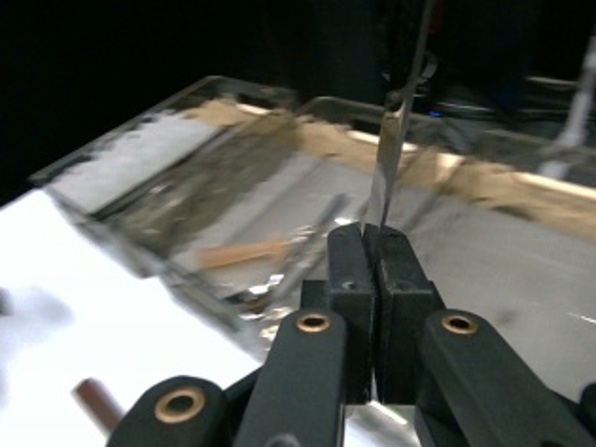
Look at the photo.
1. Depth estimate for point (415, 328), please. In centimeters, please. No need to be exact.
8 cm
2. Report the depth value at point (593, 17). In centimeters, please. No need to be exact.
151 cm
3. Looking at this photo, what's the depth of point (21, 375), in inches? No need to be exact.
14 in
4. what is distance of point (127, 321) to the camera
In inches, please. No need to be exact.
15 in
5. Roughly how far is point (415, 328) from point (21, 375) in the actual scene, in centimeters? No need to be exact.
39 cm
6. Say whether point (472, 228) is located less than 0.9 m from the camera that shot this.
Yes
